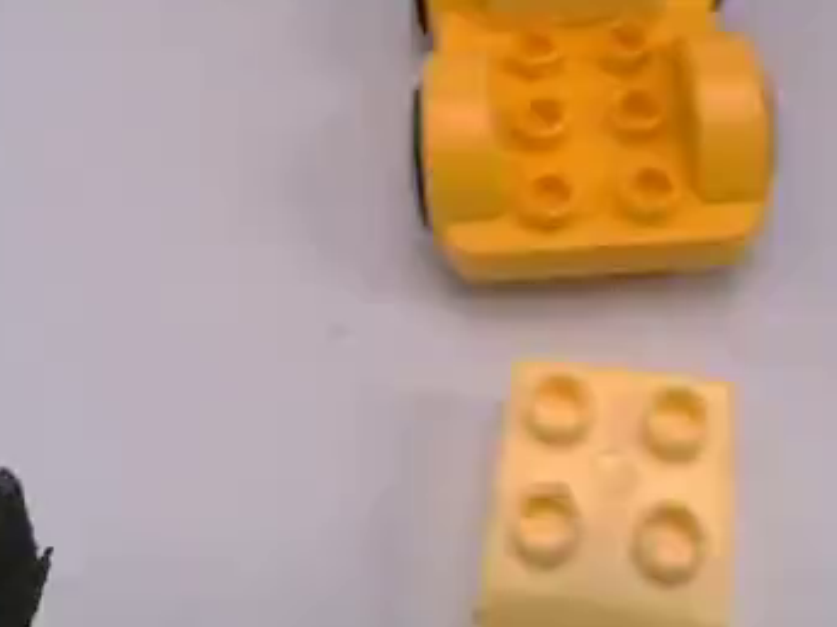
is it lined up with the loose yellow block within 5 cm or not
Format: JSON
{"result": true}
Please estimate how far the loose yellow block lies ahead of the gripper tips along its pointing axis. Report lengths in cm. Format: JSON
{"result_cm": 1.9}
